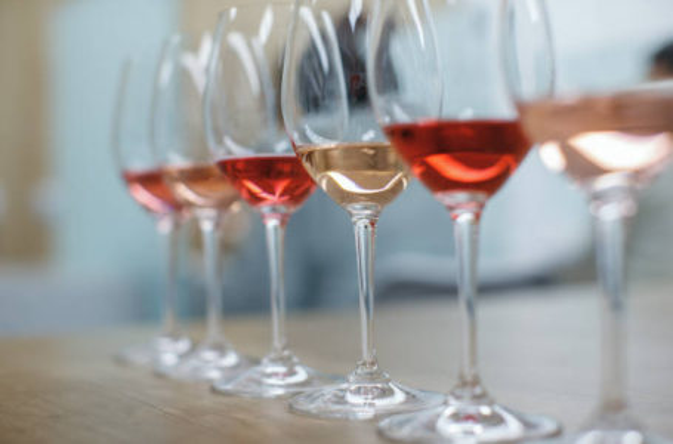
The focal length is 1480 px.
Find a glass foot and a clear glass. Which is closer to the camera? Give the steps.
Glass foot: at (363, 398), depth ≈ 68.1 cm
Clear glass: at (194, 193), depth ≈ 86.5 cm
Comparison: 68.1 < 86.5
Closer: glass foot
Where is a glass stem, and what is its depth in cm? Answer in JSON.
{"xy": [613, 296], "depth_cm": 55.8}
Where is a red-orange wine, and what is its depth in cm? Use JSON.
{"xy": [460, 153], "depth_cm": 62.4}
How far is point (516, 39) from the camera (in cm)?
59.2
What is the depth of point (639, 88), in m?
0.555
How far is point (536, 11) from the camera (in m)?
0.596
